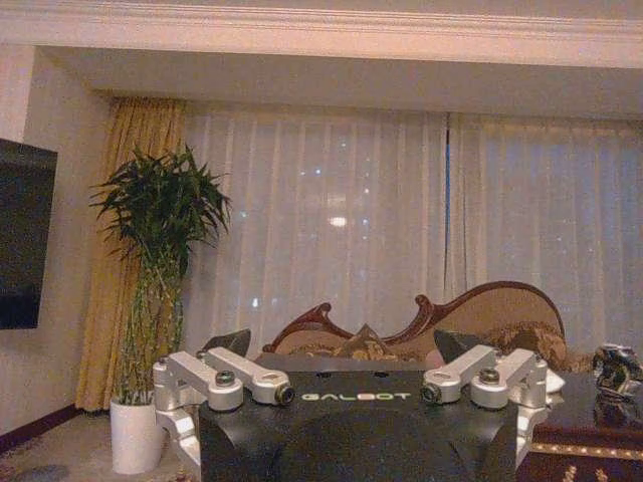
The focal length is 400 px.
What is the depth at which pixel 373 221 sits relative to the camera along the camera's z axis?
9.887ft

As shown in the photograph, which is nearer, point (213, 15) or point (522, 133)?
point (213, 15)

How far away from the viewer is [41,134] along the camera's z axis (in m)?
2.380

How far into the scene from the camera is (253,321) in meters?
2.942

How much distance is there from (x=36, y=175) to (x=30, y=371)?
1.218 m

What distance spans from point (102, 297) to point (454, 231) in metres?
2.638

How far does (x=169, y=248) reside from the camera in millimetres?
2262

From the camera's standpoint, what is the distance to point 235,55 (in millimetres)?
2270

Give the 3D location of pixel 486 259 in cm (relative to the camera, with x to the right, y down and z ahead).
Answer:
(124.0, 10.2, 298.6)

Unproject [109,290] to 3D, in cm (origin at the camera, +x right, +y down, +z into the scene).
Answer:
(-153.8, 32.1, 283.6)

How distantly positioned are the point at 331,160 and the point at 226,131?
863 millimetres

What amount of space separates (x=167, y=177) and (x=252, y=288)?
1.110 meters

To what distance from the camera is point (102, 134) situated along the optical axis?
295.8 centimetres

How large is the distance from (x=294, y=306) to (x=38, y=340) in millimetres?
1653

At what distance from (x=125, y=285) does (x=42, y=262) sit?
2.554 ft

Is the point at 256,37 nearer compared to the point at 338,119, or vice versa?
the point at 256,37

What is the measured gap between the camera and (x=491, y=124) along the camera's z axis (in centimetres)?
312.3

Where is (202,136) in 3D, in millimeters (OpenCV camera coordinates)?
(-952, -873, 3131)

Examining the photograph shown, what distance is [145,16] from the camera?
89.12 inches

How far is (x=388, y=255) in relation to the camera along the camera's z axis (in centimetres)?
298.5

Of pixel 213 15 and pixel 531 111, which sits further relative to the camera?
pixel 531 111
